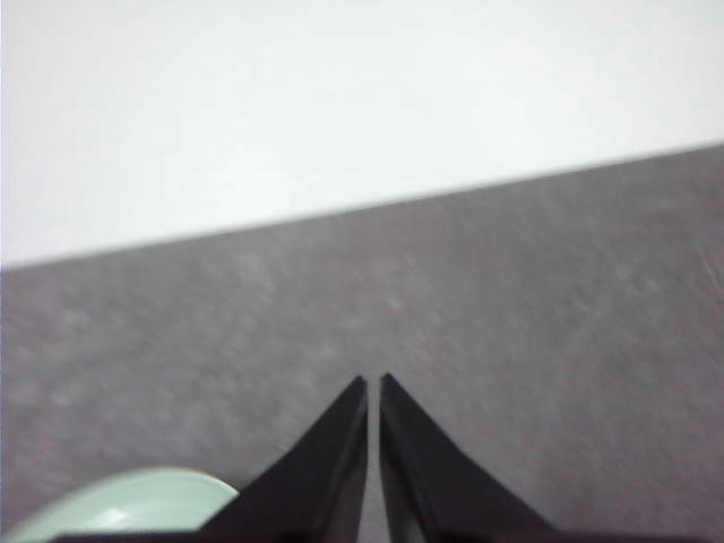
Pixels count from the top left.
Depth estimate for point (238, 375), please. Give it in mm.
Its depth is about 455 mm.
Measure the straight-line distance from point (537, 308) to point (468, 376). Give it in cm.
About 10.5 cm.
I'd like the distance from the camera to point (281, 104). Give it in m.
Depth: 0.681 m.
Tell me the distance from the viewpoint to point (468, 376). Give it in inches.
15.6 in or so.
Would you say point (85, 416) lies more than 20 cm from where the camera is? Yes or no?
yes
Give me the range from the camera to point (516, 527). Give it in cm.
I'd estimate 6.6 cm.
